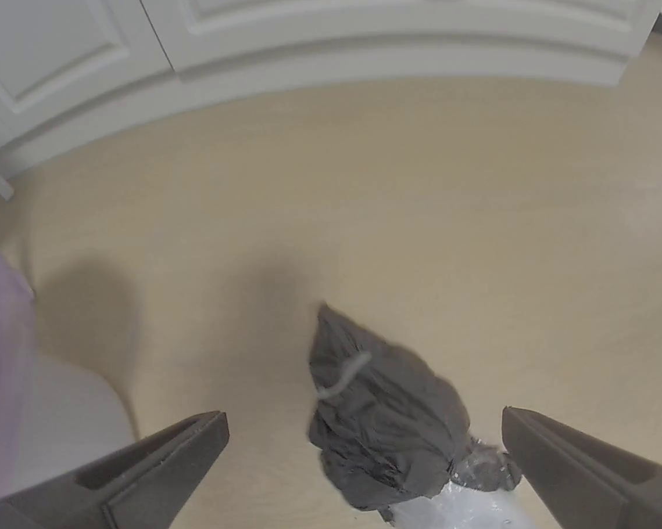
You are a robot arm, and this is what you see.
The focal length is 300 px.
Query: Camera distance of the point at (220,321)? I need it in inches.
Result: 11.3 in.
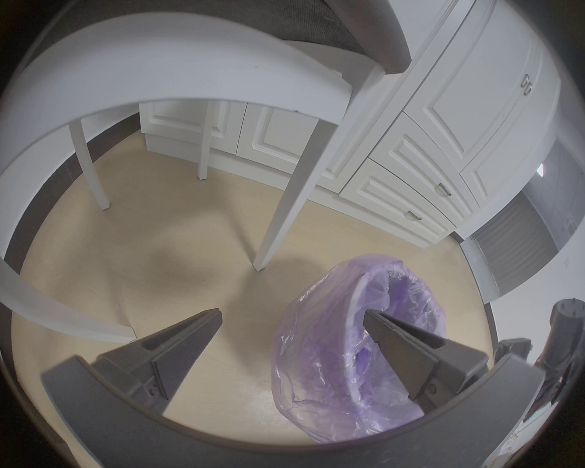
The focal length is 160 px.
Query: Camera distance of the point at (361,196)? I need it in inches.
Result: 23.0 in.
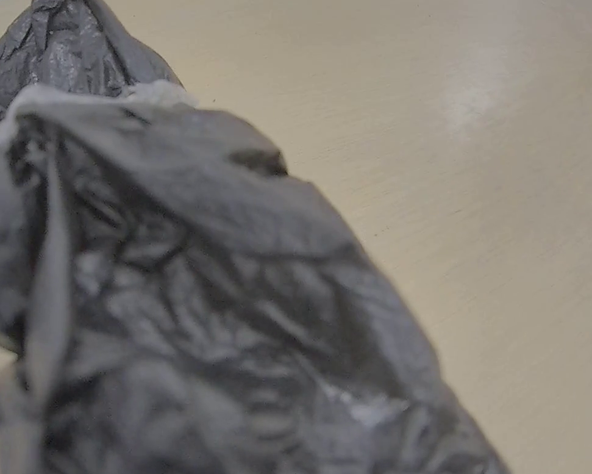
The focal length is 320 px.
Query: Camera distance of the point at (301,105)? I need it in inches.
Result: 7.0 in.
